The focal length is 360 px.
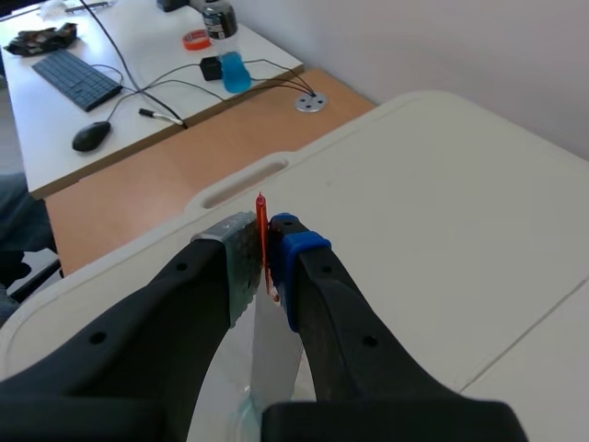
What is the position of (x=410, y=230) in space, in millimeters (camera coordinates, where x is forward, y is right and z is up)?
(320, 99, -11)

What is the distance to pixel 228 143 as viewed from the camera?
2.541 feet

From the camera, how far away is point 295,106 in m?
0.822

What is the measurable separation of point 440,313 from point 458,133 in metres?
0.213

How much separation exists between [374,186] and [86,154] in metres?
0.716

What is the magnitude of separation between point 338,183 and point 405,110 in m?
0.137

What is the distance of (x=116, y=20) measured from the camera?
1.250 meters

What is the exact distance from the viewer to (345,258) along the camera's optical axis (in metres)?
0.311

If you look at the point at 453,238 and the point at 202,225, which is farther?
the point at 202,225

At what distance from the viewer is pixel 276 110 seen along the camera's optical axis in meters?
0.823

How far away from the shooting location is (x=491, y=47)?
0.507m

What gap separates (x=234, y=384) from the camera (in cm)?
25.7

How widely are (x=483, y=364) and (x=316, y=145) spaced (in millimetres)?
262

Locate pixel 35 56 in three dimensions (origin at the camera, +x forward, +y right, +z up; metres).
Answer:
(1.152, -0.858, 0.526)

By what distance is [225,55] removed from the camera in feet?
2.748

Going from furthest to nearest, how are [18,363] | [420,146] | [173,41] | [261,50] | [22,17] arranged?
[22,17] > [173,41] > [261,50] > [420,146] > [18,363]

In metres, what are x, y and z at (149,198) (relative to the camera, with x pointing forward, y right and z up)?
(0.703, -0.294, 0.040)

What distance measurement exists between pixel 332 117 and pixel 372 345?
0.757m

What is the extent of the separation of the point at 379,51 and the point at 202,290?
0.722 meters

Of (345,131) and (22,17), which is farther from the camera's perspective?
(22,17)

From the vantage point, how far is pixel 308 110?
0.806m

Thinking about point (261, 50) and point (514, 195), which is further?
point (261, 50)

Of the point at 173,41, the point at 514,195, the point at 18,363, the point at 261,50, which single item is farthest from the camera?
the point at 173,41
